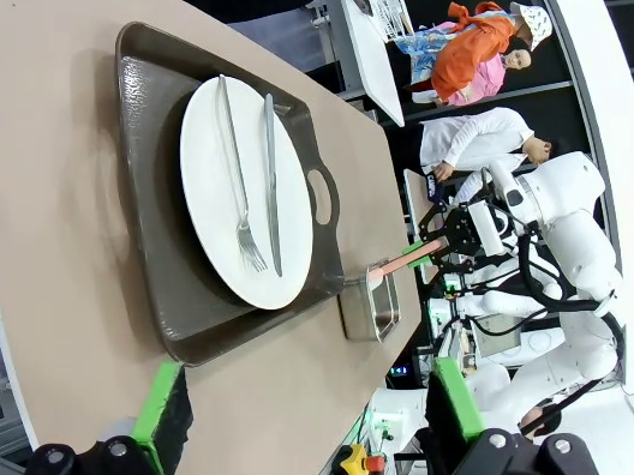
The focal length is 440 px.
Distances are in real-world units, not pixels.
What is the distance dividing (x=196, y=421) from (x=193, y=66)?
1.095 feet

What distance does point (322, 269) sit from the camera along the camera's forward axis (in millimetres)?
630

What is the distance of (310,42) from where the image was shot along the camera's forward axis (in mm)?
3445

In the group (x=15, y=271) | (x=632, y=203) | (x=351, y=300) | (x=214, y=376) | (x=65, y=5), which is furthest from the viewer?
(x=632, y=203)

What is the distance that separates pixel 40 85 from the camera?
250 millimetres

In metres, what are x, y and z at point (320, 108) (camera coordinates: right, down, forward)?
(0.006, -0.236, 0.774)

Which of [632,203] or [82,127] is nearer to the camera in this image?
[82,127]

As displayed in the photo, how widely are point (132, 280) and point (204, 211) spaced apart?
9.8 centimetres

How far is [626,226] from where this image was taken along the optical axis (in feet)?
11.75

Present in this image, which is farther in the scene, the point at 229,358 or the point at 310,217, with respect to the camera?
the point at 310,217

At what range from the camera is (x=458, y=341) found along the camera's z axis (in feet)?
8.95

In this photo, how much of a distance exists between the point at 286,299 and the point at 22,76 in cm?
34.7

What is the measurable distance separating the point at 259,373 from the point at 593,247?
1.713 feet

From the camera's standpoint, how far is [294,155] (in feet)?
1.87

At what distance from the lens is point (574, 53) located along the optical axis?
11.461ft

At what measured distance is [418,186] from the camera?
8.211ft

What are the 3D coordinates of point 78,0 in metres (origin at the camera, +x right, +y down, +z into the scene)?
(-0.195, -0.198, 0.285)

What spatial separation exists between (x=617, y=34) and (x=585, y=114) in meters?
0.95

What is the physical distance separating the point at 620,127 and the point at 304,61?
3.07m

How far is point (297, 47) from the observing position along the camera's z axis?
122.95 inches

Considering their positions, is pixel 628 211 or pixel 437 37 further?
pixel 628 211

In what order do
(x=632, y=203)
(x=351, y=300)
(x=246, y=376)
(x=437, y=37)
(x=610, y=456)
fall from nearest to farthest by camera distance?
(x=246, y=376) < (x=351, y=300) < (x=437, y=37) < (x=610, y=456) < (x=632, y=203)

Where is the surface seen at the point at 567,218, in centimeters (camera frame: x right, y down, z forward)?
(39.1, -3.1, 60.5)
